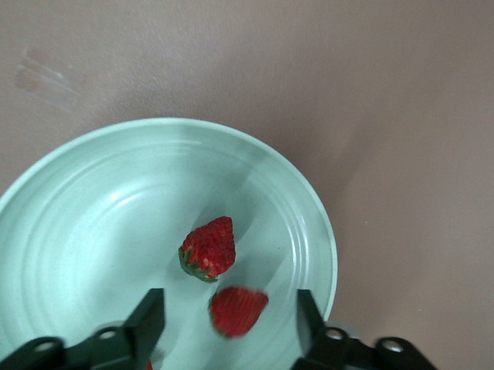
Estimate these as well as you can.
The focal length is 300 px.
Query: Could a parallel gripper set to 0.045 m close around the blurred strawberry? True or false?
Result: true
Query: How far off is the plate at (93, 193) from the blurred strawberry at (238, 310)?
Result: The actual distance between the blurred strawberry and the plate is close to 0.111 m.
